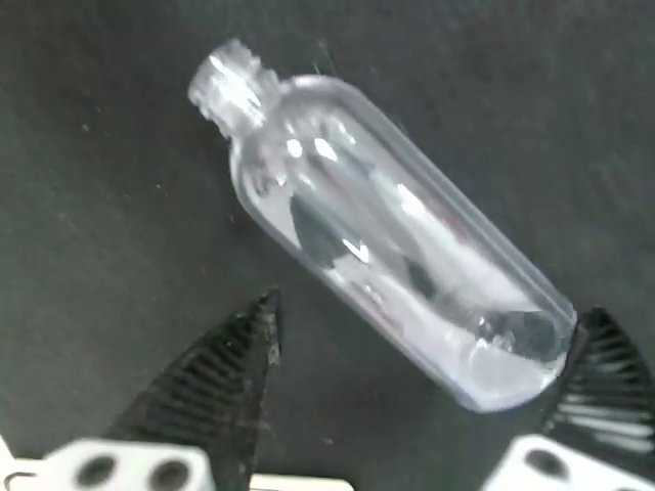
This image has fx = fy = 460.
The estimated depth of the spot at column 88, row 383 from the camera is 17.7 cm.
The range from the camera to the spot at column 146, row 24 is 12.5 cm.
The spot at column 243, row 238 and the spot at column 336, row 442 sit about 9.5 cm from each other.
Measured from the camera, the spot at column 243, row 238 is 14.9 cm away.
